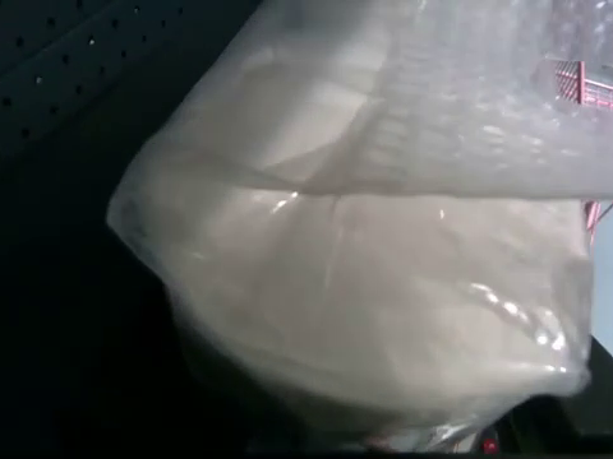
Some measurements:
### Of the point at (38, 186) and the point at (127, 123), which is a longer way from the camera? Answer in JSON.
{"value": "point at (127, 123)"}

### Of the point at (104, 120) and the point at (38, 47), which is a longer way from the camera? Answer in JSON.
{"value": "point at (104, 120)"}

### Of the point at (70, 94) and the point at (63, 281), which is a longer way from the camera? Answer in JSON.
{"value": "point at (70, 94)"}

### If you stretched a string from the point at (15, 196) straight to the point at (38, 47), how long would it be? [mm] Answer in JSON.
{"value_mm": 96}

### What depth would a depth sensor at the camera report for the point at (15, 196)? [mm] Answer in JSON.
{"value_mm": 257}

